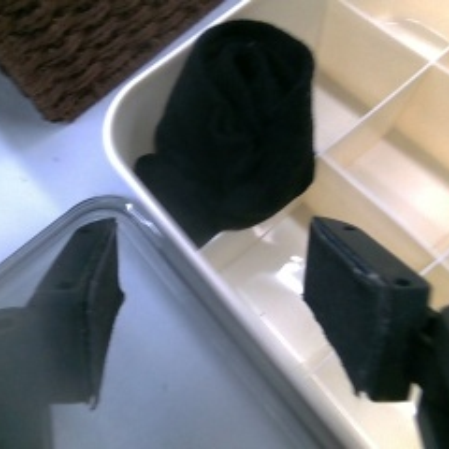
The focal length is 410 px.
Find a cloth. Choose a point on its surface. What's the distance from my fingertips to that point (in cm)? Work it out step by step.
Where the fingertips would meet: at (209, 247), depth ≈ 11.2 cm
Cloth: at (229, 169), depth ≈ 14.7 cm
Ahead = object depth - fingertip depth = 14.7 - 11.2 = 3.5 cm
Right of the fingertips ≈ 1.0 cm
Down from the fingertips ≈ -2.6 cm
Total distance = sqrt(ahead^2 + right^2 + down^2) = sqrt(3.5^2 + 1.0^2 + (-2.6)^2) = 4.5 cm
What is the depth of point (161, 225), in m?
0.13
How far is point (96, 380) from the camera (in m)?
0.08
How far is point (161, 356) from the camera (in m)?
0.19
